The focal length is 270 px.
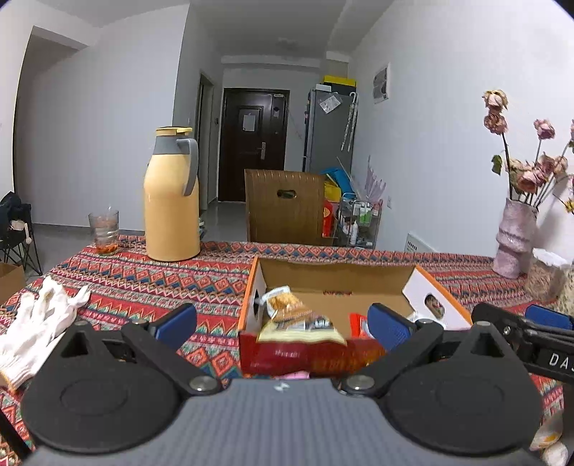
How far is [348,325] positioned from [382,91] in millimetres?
2248

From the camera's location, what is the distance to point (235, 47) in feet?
11.346

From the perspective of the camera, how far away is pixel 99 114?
2253 millimetres

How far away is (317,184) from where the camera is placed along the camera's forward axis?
4.198 ft

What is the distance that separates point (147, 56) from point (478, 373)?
3.229m

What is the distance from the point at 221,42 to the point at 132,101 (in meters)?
1.952

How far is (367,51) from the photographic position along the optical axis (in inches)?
90.71

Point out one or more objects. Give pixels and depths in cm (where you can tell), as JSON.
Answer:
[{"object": "patterned red tablecloth", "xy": [136, 283], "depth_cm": 47.5}, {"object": "white knitted glove", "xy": [34, 324]}, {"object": "grey handle", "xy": [192, 167], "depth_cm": 52.2}]

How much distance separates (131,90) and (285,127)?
285.8cm

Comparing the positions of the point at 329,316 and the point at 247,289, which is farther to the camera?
the point at 329,316

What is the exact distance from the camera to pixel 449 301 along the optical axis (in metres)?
0.365

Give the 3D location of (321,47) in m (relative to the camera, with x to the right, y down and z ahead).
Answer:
(0.567, -2.842, 3.203)

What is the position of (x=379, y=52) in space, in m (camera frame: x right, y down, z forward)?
(0.922, -1.791, 1.996)

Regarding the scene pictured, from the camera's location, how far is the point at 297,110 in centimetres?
438.1

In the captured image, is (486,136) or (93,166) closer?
(486,136)

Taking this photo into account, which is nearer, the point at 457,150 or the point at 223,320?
the point at 223,320

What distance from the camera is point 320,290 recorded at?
1.672ft

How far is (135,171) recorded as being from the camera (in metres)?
2.523
